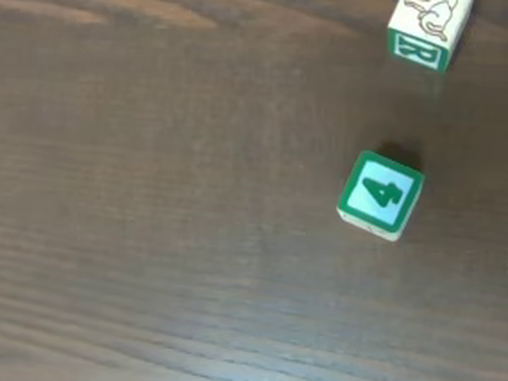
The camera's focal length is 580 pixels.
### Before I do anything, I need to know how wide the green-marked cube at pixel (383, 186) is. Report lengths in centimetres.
Approximately 3.0 centimeters

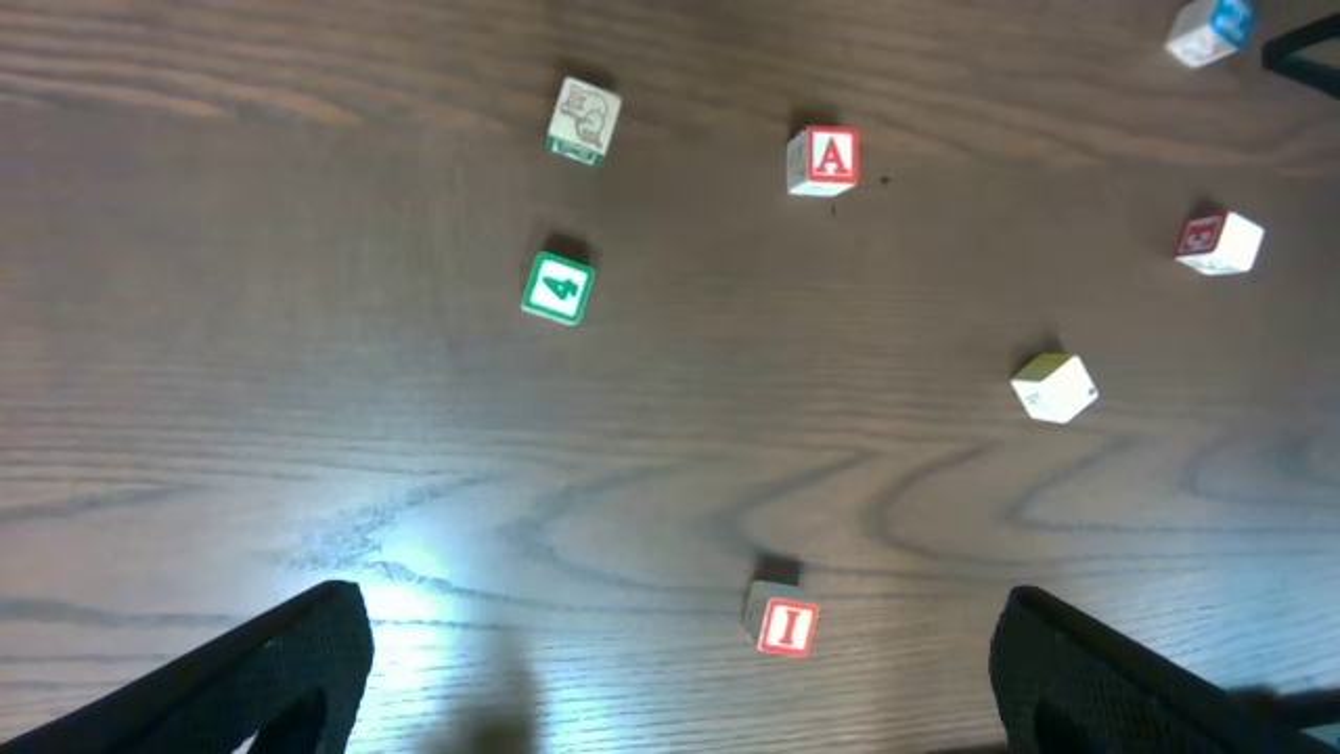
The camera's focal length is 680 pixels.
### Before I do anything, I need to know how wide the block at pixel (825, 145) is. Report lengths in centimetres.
Approximately 3.8 centimeters

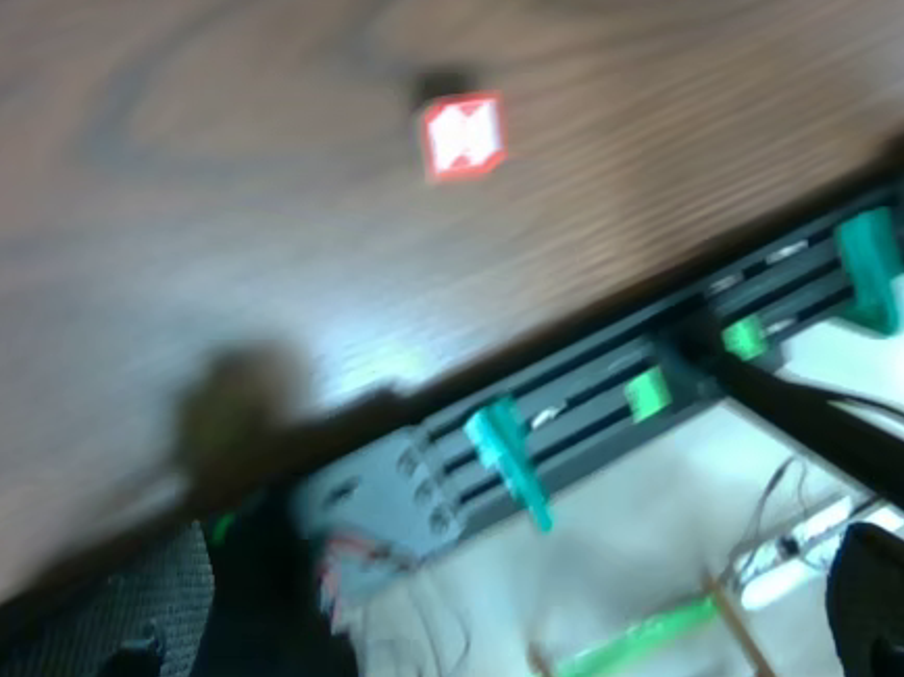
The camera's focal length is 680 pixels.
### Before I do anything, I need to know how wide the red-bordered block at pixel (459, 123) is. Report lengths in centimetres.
Approximately 3.5 centimeters

